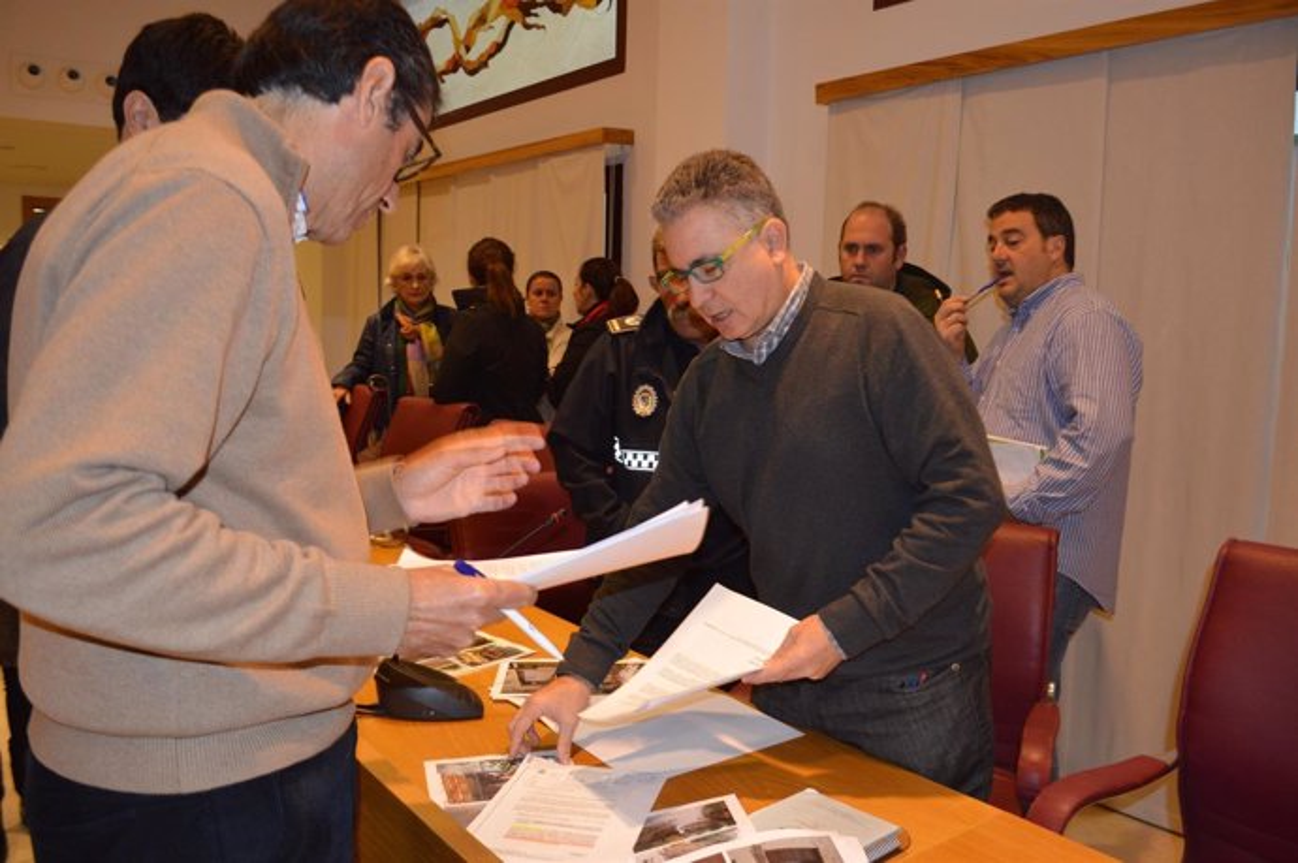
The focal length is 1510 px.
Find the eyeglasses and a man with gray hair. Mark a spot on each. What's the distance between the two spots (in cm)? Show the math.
Eyeglasses: at (706, 266), depth ≈ 201.3 cm
Man with gray hair: at (815, 489), depth ≈ 198.4 cm
Offset across the image ≈ 32.8 cm
Depth offset = 201.3 - 198.4 = 2.9 cm
Straight-line distance = √(offset across the image² + depth offset²) = √(32.8² + 2.9²) = 32.9 cm
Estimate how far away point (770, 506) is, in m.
2.02
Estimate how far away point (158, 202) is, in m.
1.32
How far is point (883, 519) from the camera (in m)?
1.98
